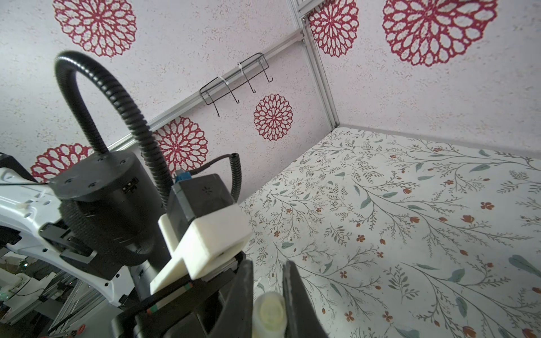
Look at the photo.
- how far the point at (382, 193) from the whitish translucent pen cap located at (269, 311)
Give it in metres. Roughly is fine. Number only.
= 0.47
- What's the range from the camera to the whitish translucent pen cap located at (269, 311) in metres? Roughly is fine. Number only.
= 0.06
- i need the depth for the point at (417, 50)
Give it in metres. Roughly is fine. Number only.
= 0.46
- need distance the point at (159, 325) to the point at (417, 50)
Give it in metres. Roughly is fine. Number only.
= 0.65
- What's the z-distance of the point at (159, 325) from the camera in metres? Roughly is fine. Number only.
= 0.11
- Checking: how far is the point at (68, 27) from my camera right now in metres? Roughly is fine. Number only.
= 0.48
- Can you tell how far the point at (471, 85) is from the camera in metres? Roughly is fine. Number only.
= 0.41
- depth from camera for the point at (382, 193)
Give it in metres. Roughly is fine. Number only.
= 0.45
